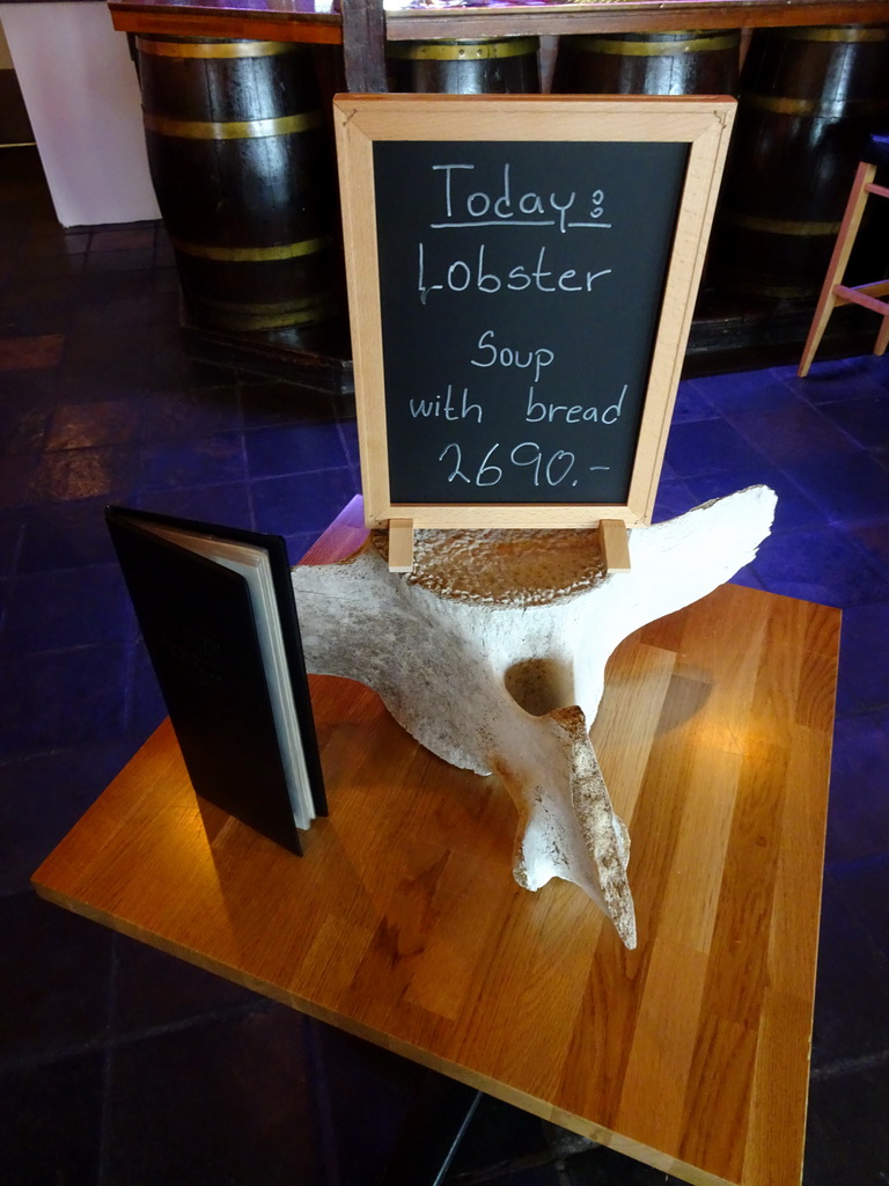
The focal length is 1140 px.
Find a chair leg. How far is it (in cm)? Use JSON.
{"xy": [837, 263], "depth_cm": 280.8}
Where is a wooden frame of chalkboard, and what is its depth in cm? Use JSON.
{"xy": [523, 298], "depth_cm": 121.3}
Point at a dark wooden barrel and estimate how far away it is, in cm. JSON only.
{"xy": [243, 181], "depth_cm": 266.1}
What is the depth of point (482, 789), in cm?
132.5
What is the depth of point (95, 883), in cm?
123.9
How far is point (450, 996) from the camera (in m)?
1.167
